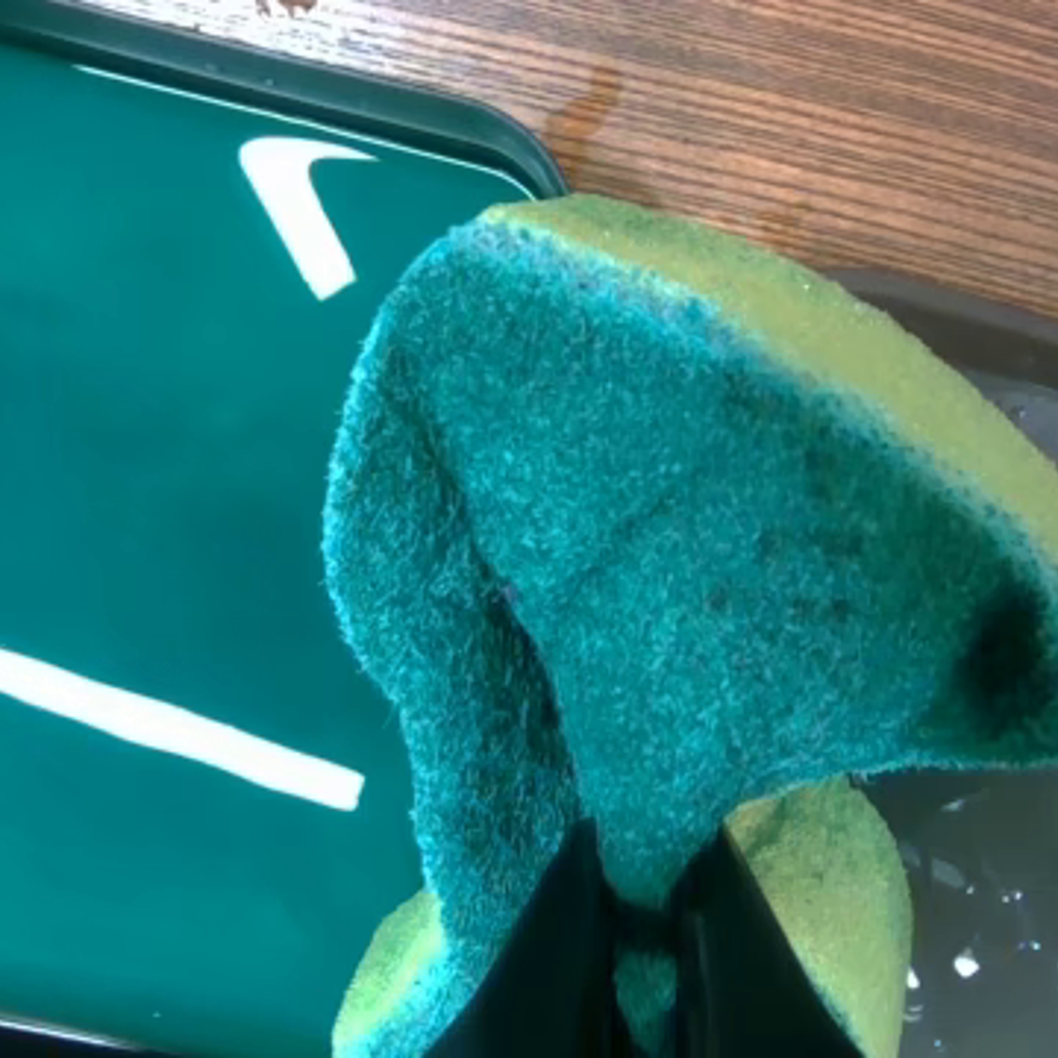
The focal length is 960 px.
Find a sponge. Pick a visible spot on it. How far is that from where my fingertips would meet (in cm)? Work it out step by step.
Where the fingertips would meet: at (647, 869), depth ≈ 9.5 cm
Sponge: at (727, 574), depth ≈ 7.5 cm
Forward = object depth − fingertip depth = 7.5 − 9.5 = -2.0 cm
Right of the fingertips ≈ 0.7 cm
Down from the fingertips ≈ -3.0 cm
Straight-line distance = √(forward² + right² + down²) = √((-2.0)² + 0.7² + (-3.0)²) = 3.7 cm
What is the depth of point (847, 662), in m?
0.075
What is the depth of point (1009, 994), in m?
0.259
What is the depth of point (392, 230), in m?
0.206
